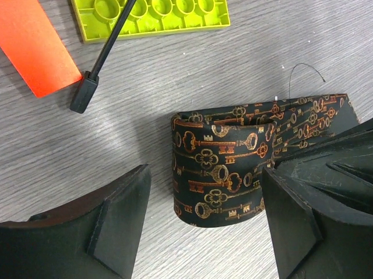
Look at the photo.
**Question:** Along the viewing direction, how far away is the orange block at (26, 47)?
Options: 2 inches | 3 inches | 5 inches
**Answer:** 5 inches

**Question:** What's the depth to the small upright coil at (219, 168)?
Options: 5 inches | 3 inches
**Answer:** 5 inches

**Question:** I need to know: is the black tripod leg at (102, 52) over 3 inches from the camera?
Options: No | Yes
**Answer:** Yes

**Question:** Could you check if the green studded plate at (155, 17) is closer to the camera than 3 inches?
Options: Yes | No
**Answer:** No

